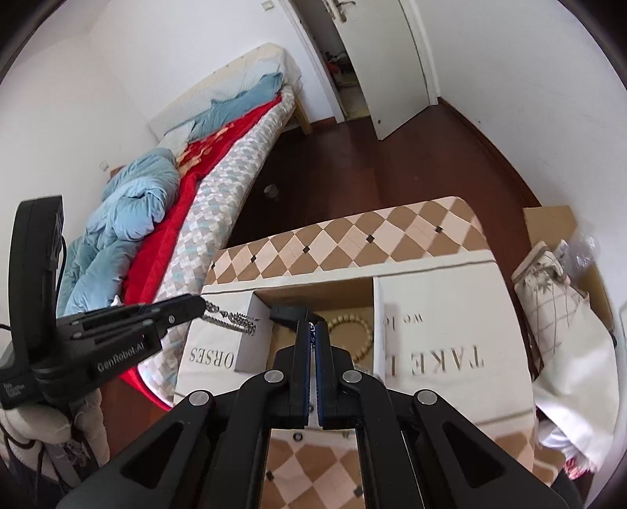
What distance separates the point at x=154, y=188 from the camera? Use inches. 26.4 in
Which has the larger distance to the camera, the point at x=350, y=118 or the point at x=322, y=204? the point at x=350, y=118
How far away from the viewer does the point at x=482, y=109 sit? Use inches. 35.1 in
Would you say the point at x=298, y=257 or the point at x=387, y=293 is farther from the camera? the point at x=298, y=257
